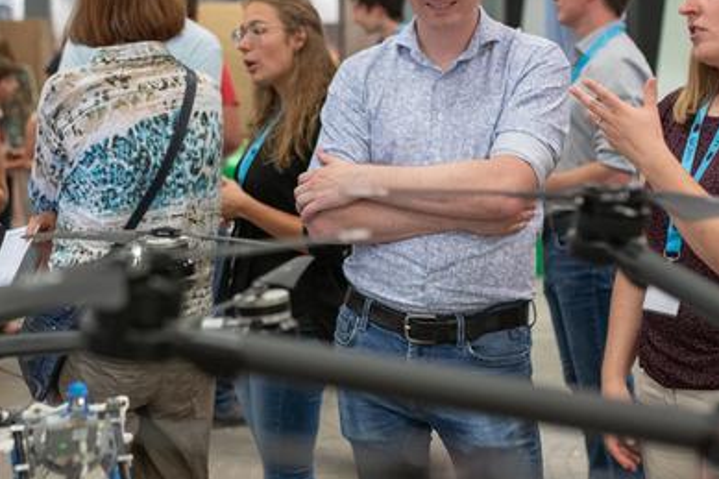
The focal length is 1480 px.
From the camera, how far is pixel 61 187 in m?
2.89

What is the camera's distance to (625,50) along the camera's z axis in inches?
160

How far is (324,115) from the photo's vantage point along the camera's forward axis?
2.63 metres

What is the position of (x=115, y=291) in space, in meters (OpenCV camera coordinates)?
(-0.22, 0.05, 1.32)

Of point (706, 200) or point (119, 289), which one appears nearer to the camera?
point (119, 289)

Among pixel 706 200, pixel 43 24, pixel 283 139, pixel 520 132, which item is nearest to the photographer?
pixel 706 200

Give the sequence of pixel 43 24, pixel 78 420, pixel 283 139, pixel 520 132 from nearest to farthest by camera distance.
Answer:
pixel 78 420, pixel 520 132, pixel 283 139, pixel 43 24

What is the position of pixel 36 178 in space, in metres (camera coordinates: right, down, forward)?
(-0.66, -0.12, 3.00)

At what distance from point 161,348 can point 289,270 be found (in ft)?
1.81

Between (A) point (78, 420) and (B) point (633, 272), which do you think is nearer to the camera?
(B) point (633, 272)

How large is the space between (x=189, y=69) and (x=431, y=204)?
81 cm

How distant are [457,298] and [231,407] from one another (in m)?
3.26

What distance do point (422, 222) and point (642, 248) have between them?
734 mm

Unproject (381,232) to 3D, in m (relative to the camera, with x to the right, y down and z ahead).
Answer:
(0.04, -0.01, 2.40)

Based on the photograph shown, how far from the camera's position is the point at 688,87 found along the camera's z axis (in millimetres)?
2458

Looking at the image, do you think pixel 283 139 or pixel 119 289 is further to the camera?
pixel 283 139

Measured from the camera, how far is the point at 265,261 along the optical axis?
11.7 ft

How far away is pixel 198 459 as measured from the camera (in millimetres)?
3028

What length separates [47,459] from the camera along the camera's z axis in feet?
6.49

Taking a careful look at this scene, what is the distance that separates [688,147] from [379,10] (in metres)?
3.10

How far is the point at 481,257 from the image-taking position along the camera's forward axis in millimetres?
2463

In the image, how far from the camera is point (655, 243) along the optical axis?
2.44 meters

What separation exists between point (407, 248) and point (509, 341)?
23 centimetres
